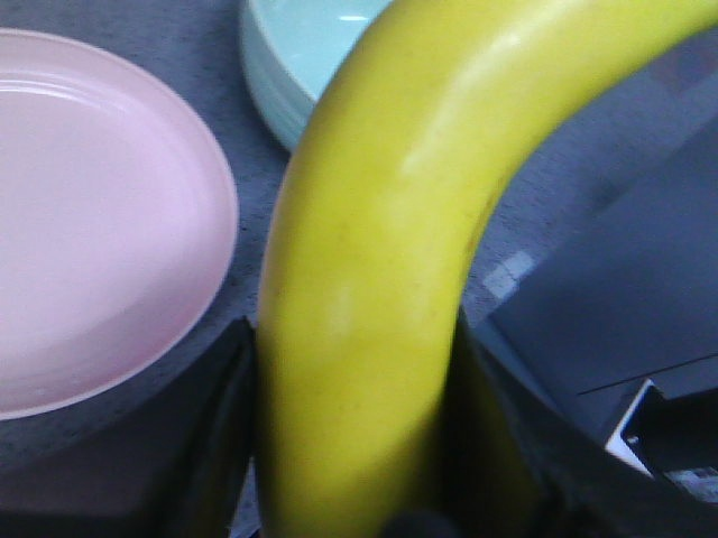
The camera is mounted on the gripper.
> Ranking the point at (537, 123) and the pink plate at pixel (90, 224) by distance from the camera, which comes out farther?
My answer is the pink plate at pixel (90, 224).
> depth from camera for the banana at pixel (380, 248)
Around 9.1 centimeters.
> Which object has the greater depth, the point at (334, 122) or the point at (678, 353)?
The point at (678, 353) is deeper.
